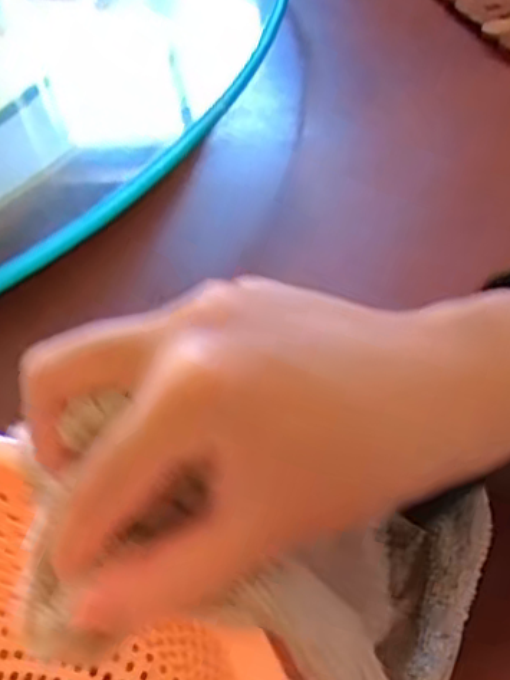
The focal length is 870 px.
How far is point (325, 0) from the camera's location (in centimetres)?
60.2

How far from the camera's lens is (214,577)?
211 millimetres

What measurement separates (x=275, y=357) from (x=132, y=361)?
0.04 meters

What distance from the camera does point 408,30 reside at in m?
0.57

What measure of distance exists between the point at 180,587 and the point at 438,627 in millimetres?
114

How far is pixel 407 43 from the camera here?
555mm

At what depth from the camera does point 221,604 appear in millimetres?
214

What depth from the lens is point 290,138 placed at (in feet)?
1.58

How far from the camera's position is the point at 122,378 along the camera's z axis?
213mm

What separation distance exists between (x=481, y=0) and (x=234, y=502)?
0.47 meters

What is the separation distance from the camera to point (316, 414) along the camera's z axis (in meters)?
0.20

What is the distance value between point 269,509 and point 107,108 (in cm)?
145.1

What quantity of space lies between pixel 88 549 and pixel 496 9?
1.542 feet

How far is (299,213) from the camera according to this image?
45.5 cm

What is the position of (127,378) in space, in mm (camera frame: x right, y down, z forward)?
(-30, 10, 212)

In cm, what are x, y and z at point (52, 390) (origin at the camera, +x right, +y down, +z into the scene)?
(-4.9, 1.3, 21.9)

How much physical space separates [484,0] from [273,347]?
1.457ft

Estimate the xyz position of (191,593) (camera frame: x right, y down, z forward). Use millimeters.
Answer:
(-16, 63, 212)
